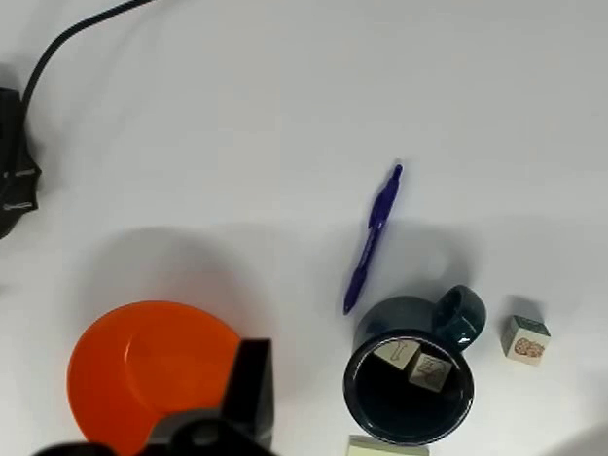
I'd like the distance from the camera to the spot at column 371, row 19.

0.573 m

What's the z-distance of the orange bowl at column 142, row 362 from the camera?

0.676 m

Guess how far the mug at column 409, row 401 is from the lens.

0.612 m

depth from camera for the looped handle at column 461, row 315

0.576 m

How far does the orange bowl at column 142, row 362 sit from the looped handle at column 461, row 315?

0.305 m

